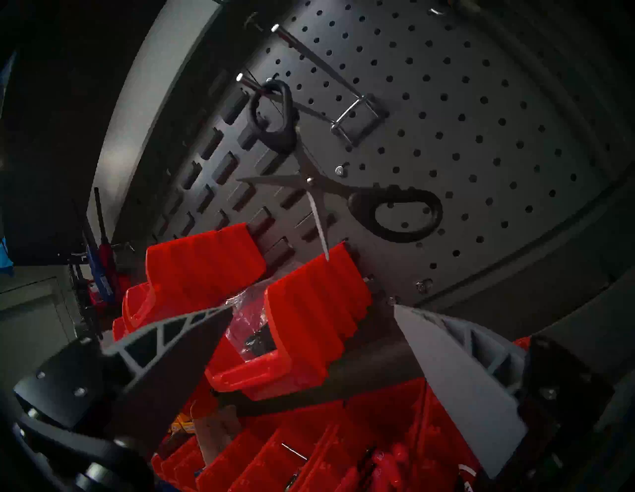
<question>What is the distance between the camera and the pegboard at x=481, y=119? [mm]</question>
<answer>about 191mm</answer>
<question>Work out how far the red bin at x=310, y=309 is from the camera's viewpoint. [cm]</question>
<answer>about 17.2cm</answer>
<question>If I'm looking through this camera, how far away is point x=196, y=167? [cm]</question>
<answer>about 38.6cm</answer>
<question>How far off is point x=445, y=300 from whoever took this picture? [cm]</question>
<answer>about 23.9cm</answer>
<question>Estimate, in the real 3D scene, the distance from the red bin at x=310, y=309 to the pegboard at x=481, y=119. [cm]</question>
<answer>about 22.0cm</answer>
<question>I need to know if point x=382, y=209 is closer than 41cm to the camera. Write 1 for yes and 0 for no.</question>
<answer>1</answer>
